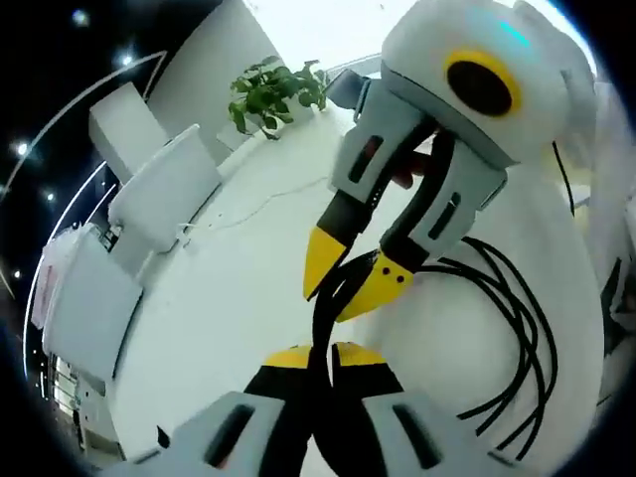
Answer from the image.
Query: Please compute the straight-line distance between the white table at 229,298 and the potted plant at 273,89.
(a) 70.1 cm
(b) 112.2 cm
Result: (a) 70.1 cm
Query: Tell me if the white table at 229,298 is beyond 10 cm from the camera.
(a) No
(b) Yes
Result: (b) Yes
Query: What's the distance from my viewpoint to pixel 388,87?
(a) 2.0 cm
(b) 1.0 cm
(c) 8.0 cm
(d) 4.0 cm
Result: (c) 8.0 cm
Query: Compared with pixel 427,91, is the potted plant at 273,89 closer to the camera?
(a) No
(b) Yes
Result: (a) No
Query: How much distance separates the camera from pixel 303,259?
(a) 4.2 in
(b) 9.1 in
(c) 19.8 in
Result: (b) 9.1 in
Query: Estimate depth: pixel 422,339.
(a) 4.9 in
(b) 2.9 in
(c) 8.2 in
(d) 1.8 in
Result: (a) 4.9 in
